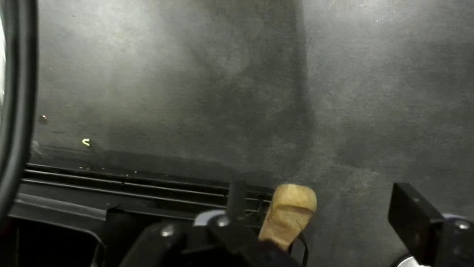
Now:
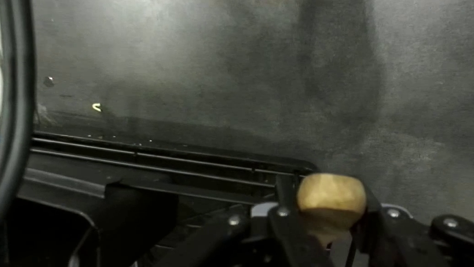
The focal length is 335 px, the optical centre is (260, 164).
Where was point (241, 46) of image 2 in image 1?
[214, 94]
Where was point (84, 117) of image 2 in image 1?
[73, 151]
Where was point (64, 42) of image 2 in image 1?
[59, 87]
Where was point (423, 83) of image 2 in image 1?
[360, 125]
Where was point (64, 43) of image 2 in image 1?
[59, 87]
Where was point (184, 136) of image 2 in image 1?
[163, 167]
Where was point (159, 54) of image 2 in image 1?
[144, 99]
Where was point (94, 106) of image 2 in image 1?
[84, 141]
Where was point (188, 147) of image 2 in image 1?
[168, 177]
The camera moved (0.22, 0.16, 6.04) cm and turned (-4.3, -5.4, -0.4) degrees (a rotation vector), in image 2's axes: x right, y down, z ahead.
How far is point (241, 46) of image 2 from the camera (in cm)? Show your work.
Match in image 1: (214, 94)
Lens distortion: small
With the camera's turn undone = (214, 94) rotated by (4.3, 5.4, 0.4) degrees = (246, 68)
Shift in y = 68 - 46 = 22 px
Pixels from centre = 68 - 164 = -96 px
Depth = (focal length * move down - pixels from centre * move ahead) / shift = (335 * 0.16 - (-96) * 6.04) / 22 = (53.6 - (-579.84)) / 22 = 633.44 / 22 = 28.8 cm
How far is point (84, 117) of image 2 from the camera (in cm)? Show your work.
Match in image 1: (73, 151)
Lens distortion: small
With the camera's turn undone = (73, 151) rotated by (4.3, 5.4, 0.4) degrees = (112, 126)
Shift in x = 112 - 84 = 28 px
Pixels from centre = 112 - 260 = -148 px
Depth = (focal length * move right - pixels from centre * move ahead) / shift = (335 * 0.22 - (-148) * 6.04) / 28 = (73.7 - (-893.92)) / 28 = 967.62 / 28 = 34.6 cm
